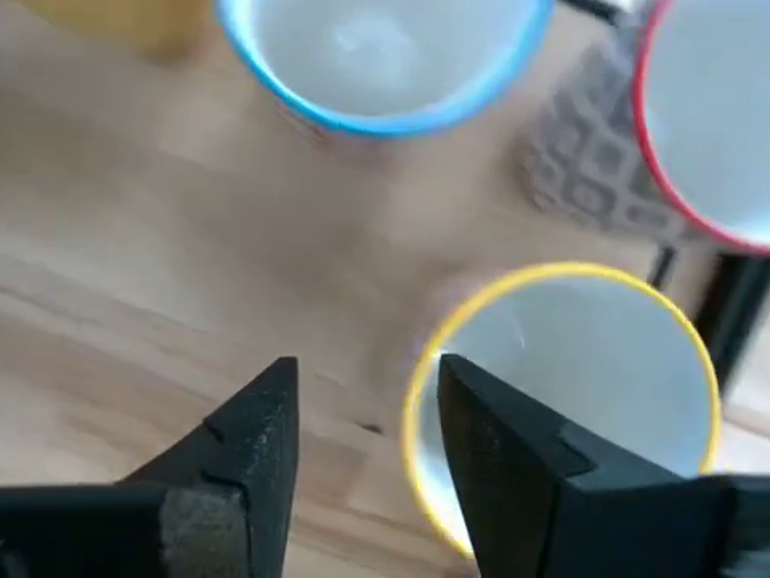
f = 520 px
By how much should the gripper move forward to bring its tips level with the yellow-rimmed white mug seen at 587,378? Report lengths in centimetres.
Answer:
approx. 2.1 centimeters
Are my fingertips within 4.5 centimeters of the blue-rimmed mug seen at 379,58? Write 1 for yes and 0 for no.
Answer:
0
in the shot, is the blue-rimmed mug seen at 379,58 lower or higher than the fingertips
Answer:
higher
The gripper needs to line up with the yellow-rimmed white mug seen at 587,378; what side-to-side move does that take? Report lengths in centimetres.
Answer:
5.8 centimeters to the right
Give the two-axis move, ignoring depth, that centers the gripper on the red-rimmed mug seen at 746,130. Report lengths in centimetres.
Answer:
9.5 centimeters to the right / 4.8 centimeters up
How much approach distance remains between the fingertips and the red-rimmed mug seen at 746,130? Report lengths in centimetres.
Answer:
approx. 3.8 centimeters
